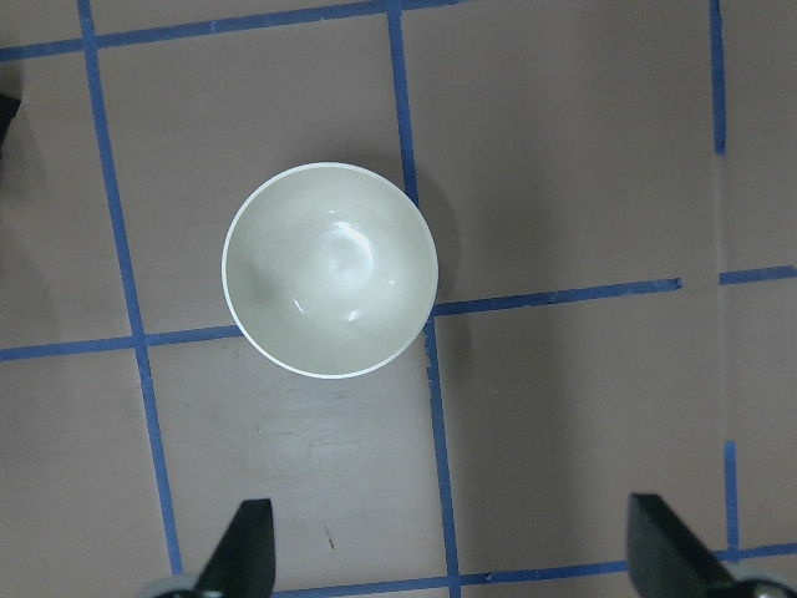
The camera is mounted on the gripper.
1. camera to the bowl distance pls
Tell me briefly.
Measured from the camera, the bowl is 0.472 m away.
2. In the real world, how wide is the bowl? Tell me briefly.
The width across the bowl works out to 0.154 m.
